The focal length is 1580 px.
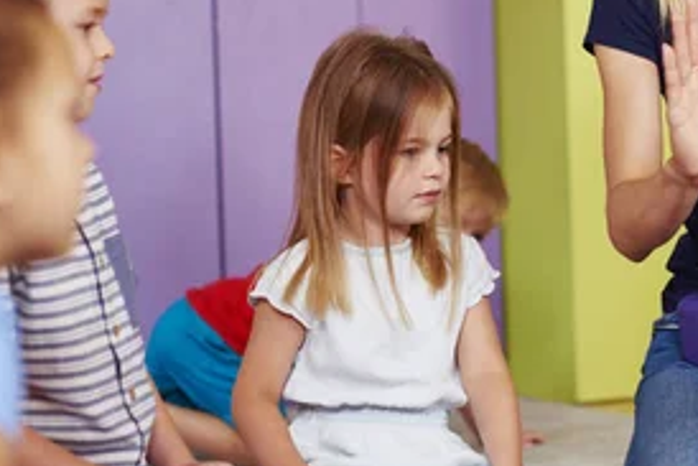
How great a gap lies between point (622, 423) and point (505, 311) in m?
0.72

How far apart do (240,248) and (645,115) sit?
173 cm

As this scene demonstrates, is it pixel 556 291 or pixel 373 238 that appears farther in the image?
pixel 556 291

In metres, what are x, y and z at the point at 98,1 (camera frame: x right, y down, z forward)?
(-0.31, -0.29, 2.00)

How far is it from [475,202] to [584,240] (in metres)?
0.42

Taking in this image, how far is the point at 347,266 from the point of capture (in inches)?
92.8

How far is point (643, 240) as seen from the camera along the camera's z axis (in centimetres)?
239

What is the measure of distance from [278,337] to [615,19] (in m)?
0.75

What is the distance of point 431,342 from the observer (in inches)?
92.5

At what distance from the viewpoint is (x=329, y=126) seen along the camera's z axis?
234 centimetres

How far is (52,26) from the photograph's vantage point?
48.0 inches

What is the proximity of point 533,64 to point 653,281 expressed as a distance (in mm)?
643

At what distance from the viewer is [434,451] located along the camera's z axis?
2326mm

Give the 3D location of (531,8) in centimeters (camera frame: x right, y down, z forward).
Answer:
(47, -59, 409)

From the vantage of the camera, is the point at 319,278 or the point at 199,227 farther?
the point at 199,227

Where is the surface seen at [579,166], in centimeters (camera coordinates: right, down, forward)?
(58, -17, 397)

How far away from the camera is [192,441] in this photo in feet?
11.1

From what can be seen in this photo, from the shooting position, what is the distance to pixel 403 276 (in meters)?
2.38

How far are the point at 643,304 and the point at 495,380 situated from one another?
5.75 feet

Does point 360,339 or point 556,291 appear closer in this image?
point 360,339

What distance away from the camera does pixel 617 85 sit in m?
2.51
